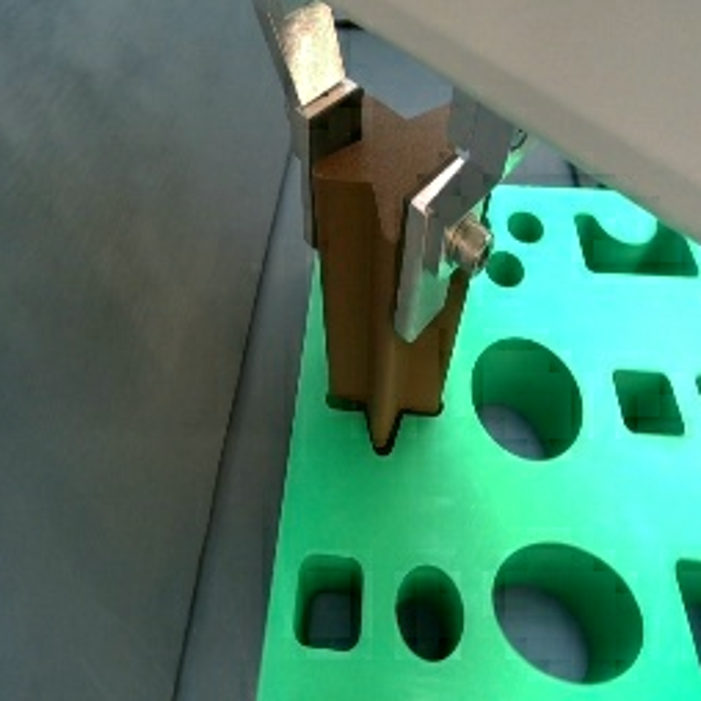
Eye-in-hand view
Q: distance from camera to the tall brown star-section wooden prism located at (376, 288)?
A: 13.8 cm
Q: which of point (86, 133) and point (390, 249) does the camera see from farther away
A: Point (86, 133)
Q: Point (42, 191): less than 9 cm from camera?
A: No
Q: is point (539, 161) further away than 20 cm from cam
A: Yes
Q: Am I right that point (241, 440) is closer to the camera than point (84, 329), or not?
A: No
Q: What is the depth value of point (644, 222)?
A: 26.2 cm
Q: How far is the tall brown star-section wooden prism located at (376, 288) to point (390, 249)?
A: 1.7 cm
